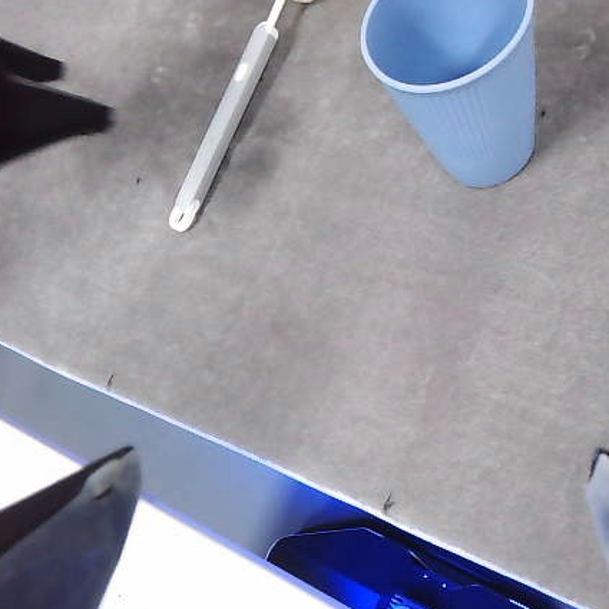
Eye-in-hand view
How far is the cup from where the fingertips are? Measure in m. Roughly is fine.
0.30 m
